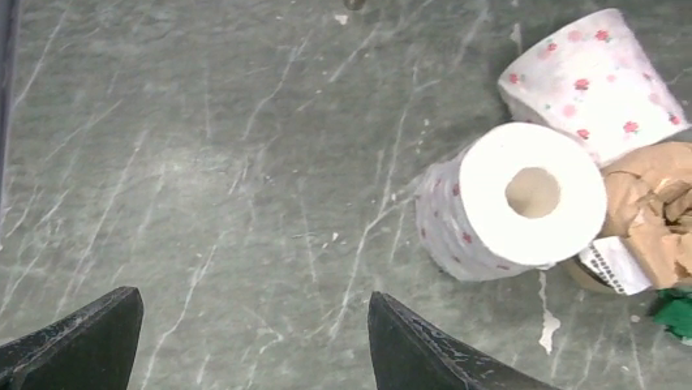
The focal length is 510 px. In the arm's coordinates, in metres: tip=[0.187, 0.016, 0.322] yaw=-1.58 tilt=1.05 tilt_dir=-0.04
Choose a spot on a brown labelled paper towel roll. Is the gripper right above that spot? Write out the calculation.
Brown labelled paper towel roll: at (647, 183)
Spot straight below the gripper: (263, 324)
Offset right in the picture ≈ 0.272 m
Offset up in the picture ≈ 0.098 m
Picture right, in the arm's axes = (cos(yaw), sin(yaw)) = (cos(-1.58), sin(-1.58)) = (-0.009, -1.000)
Picture up, in the arm's axes = (-sin(yaw), cos(yaw)) = (1.000, -0.009)
Move = offset right × picture right + offset up × picture up = 0.272 × (-0.009, -1.000) + 0.098 × (1.000, -0.009) = (0.096, -0.273) m
Target = tip + move = (0.187, 0.016) + (0.096, -0.273) = (0.283, -0.257) m
Distance to move = √(0.096² + (-0.273)²) = 0.289 m
Lined up (within 0.02 m)? 0.289 ≥ 0.02, so no
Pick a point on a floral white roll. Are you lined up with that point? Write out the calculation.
Floral white roll: at (589, 85)
Spot straight below the gripper: (263, 324)
Offset right in the picture ≈ 0.254 m
Offset up in the picture ≈ 0.183 m
Picture right, in the arm's axes = (cos(yaw), sin(yaw)) = (cos(-1.58), sin(-1.58)) = (-0.009, -1.000)
Picture up, in the arm's axes = (-sin(yaw), cos(yaw)) = (1.000, -0.009)
Move = offset right × picture right + offset up × picture up = 0.254 × (-0.009, -1.000) + 0.183 × (1.000, -0.009) = (0.181, -0.256) m
Target = tip + move = (0.187, 0.016) + (0.181, -0.256) = (0.368, -0.240) m
Distance to move = √(0.181² + (-0.256)²) = 0.314 m
Lined up (within 0.02 m)? 0.314 ≥ 0.02, so no
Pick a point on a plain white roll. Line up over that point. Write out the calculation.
Plain white roll: at (516, 204)
Spot straight below the gripper: (263, 324)
Offset right in the picture ≈ 0.187 m
Offset up in the picture ≈ 0.087 m
Picture right, in the arm's axes = (cos(yaw), sin(yaw)) = (cos(-1.58), sin(-1.58)) = (-0.009, -1.000)
Picture up, in the arm's axes = (-sin(yaw), cos(yaw)) = (1.000, -0.009)
Move = offset right × picture right + offset up × picture up = 0.187 × (-0.009, -1.000) + 0.087 × (1.000, -0.009) = (0.085, -0.188) m
Target = tip + move = (0.187, 0.016) + (0.085, -0.188) = (0.272, -0.172) m
Distance to move = √(0.085² + (-0.188)²) = 0.206 m
Lined up already (within 0.02 m)? 0.206 ≥ 0.02, so no
